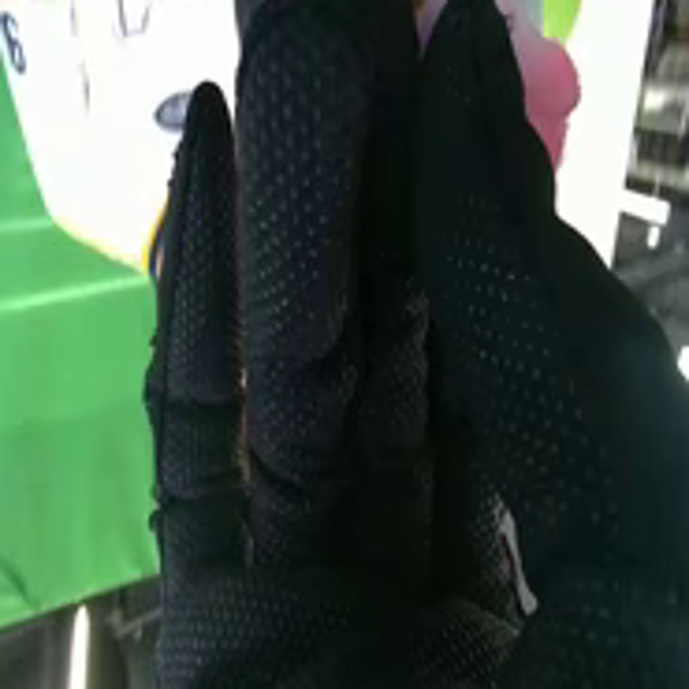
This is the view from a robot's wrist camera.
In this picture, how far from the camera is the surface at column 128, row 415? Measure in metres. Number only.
1.30
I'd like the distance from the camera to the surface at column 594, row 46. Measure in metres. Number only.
2.18
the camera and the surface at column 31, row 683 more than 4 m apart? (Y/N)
N
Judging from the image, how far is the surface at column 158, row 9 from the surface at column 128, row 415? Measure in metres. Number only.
0.89
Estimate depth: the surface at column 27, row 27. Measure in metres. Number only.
0.60
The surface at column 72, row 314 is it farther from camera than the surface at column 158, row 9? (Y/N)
Y
